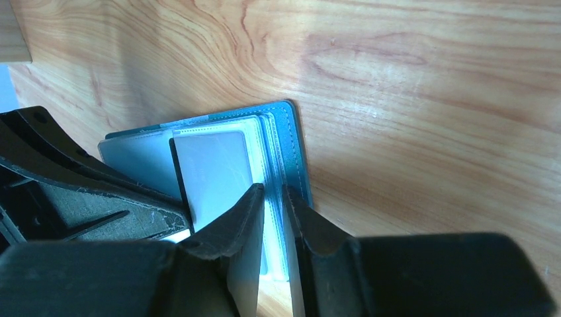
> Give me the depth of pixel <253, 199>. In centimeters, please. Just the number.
11.9
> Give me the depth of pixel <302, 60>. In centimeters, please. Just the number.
12.7
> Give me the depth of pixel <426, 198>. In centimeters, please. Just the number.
11.1
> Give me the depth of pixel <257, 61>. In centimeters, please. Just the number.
14.3
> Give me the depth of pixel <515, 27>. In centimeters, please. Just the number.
8.2
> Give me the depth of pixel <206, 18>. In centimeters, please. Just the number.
15.6
